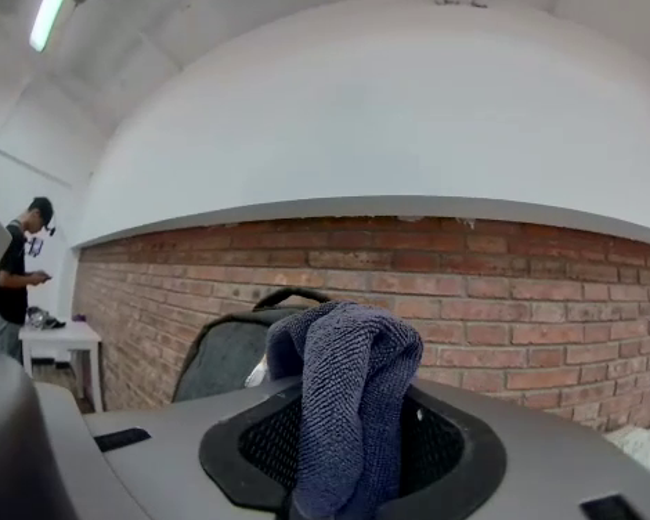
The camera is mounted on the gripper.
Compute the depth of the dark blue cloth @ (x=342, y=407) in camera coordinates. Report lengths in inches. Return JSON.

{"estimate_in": 2.5}

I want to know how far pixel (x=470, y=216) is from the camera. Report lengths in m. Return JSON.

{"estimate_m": 0.415}

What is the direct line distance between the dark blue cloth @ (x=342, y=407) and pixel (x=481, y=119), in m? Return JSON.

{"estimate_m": 0.589}

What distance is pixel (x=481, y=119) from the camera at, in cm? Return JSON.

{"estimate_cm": 35.1}

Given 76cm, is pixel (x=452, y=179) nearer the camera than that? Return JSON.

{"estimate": true}

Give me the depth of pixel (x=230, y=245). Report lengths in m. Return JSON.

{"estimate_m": 0.722}

